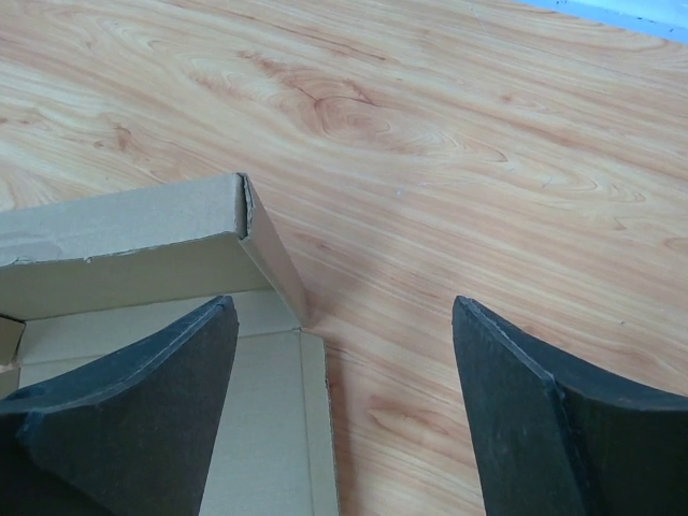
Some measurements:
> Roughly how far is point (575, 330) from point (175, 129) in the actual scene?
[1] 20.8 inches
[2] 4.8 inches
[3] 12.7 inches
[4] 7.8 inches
[3]
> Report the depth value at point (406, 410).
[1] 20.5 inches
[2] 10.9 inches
[2]
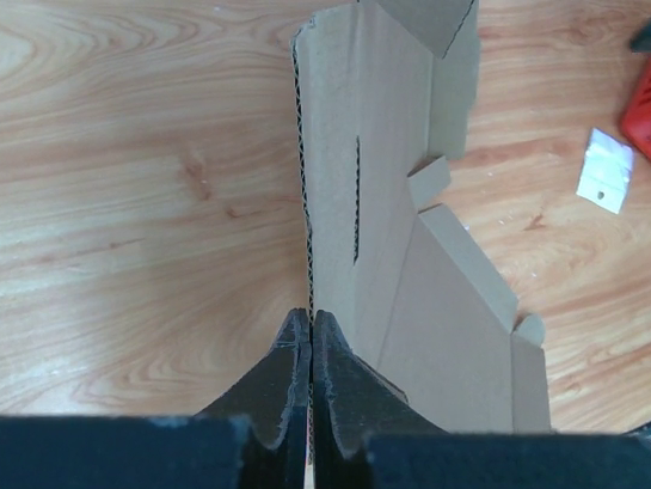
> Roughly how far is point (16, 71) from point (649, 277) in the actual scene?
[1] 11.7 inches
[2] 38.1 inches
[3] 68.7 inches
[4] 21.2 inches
[4]
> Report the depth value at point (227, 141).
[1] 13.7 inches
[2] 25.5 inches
[1]
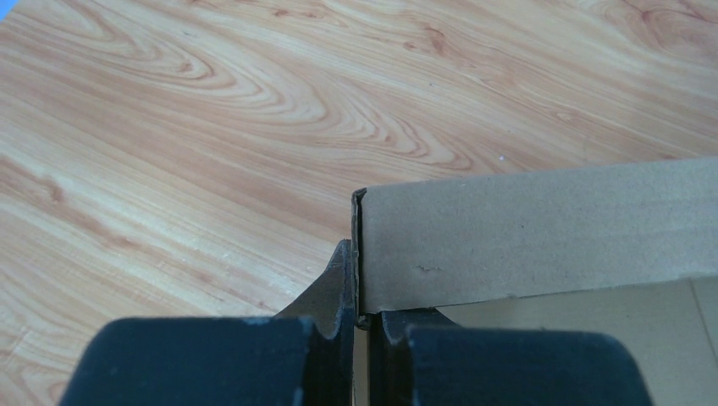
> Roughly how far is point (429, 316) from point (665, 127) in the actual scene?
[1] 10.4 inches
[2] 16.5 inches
[1]
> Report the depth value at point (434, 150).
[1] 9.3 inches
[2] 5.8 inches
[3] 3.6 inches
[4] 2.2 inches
[1]
